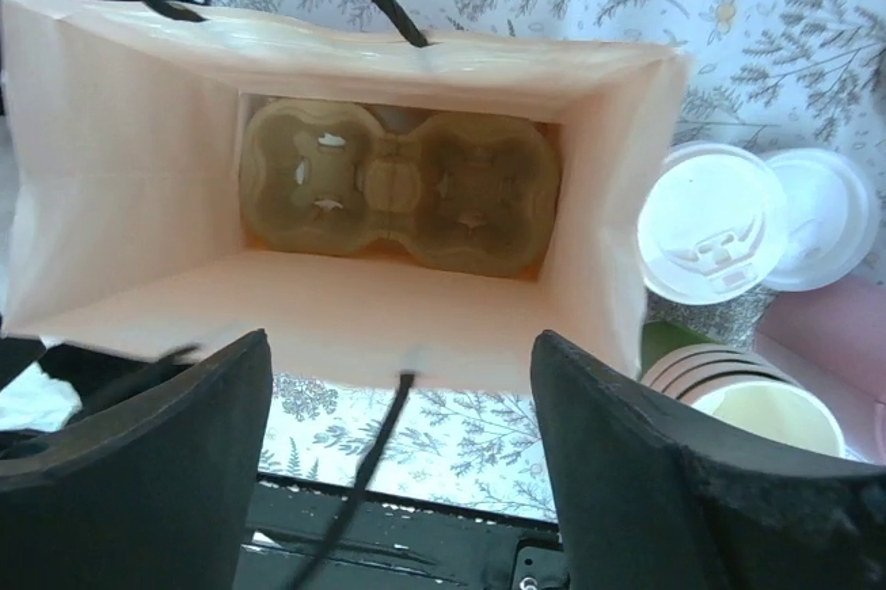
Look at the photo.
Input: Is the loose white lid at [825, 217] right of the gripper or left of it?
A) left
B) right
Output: B
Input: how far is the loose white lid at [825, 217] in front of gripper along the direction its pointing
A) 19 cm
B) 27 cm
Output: A
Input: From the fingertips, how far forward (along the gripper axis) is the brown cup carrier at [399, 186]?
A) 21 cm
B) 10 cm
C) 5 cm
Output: A
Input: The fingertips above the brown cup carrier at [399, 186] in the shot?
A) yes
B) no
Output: B
